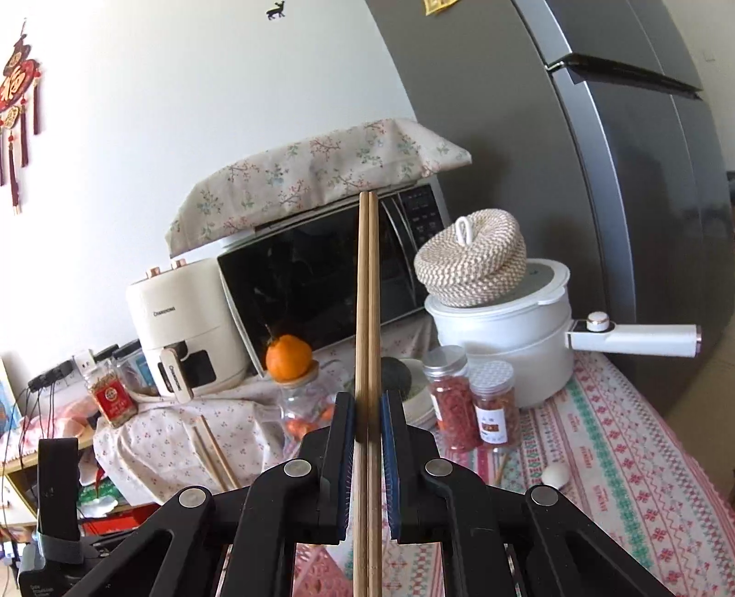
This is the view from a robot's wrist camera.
- Would the spot at pixel 541,109 be farther from the viewpoint than the spot at pixel 421,533? Write 1 for yes and 0 for no.
- 1
- Work out whether the spot at pixel 539,223 or the spot at pixel 387,577 is the more distant one.
- The spot at pixel 539,223
- Determine the distance from the spot at pixel 227,509 to the spot at pixel 541,109. A rough figure will do.
- 69 centimetres
